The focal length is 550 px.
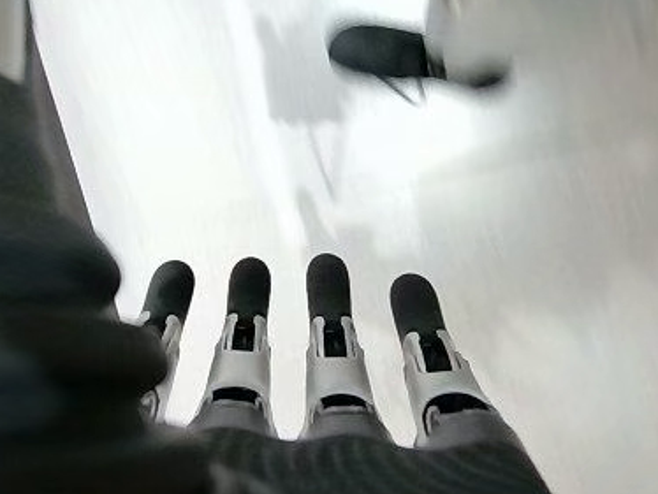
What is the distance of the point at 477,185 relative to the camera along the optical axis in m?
0.644

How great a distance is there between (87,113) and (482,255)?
0.490 m

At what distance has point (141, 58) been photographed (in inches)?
23.74

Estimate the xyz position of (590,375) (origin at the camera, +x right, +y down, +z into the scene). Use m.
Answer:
(0.287, 0.136, 0.693)

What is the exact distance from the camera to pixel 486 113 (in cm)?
62.3

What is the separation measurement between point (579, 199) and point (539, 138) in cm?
8.1

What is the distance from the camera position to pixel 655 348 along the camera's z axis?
0.684 metres

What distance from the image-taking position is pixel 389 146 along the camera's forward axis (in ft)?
2.076

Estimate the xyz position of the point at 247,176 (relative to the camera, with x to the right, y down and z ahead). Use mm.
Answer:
(-97, -83, 637)

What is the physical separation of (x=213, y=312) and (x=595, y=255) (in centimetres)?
43.3

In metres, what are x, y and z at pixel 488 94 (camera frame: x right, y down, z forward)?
(0.174, -0.171, 0.617)

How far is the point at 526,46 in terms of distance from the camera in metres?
0.603

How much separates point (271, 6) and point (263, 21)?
20 mm

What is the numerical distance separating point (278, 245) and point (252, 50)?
23.1 centimetres

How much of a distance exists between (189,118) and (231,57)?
88 millimetres

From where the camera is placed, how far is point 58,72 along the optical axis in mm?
605

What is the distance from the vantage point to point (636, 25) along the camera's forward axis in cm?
59.5

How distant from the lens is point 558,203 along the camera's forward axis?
0.647 m
